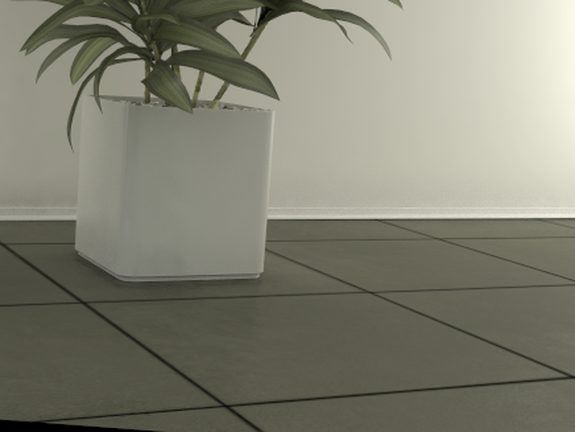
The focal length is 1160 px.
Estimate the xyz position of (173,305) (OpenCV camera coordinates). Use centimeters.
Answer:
(-21, 17, 215)

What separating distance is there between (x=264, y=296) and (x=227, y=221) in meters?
0.20

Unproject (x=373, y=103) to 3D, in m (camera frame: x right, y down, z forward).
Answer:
(0.25, -0.33, 3.44)

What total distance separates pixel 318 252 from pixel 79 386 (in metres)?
1.28

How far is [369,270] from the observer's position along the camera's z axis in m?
2.66

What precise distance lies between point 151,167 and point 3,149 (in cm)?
79

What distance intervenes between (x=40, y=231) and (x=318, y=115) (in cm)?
93

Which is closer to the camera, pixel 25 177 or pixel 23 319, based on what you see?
pixel 23 319

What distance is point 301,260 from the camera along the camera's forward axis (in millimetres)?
2705

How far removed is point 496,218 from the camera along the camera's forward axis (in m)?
3.70

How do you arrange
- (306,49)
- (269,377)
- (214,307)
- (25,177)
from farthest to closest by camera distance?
(306,49) > (25,177) > (214,307) > (269,377)

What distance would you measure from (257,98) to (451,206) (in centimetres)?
76

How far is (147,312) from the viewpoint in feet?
6.83

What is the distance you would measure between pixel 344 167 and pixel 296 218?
226 millimetres

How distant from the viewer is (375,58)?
3417 millimetres

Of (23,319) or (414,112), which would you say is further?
(414,112)

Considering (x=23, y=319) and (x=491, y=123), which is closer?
(x=23, y=319)

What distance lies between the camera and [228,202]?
2.39 meters

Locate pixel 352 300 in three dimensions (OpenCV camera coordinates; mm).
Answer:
(129, 167, 2318)

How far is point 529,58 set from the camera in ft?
12.1

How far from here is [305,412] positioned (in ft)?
5.19

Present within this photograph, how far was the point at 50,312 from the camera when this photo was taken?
6.64 ft

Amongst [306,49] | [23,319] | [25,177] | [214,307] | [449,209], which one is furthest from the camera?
[449,209]
